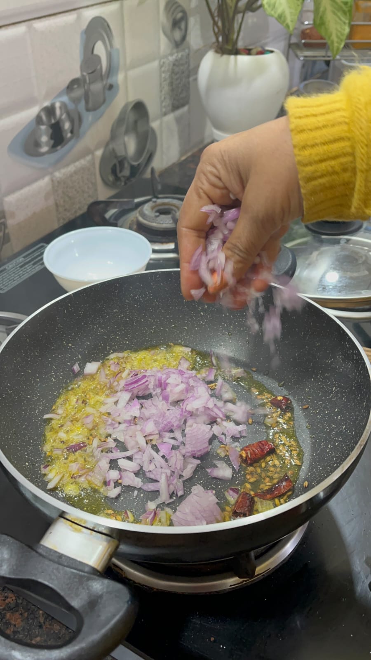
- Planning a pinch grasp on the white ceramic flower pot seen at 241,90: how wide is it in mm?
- It measures about 126 mm.
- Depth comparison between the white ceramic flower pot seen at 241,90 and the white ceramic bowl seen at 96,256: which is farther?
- It would be the white ceramic flower pot.
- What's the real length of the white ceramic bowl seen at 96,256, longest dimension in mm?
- Probably 120 mm.
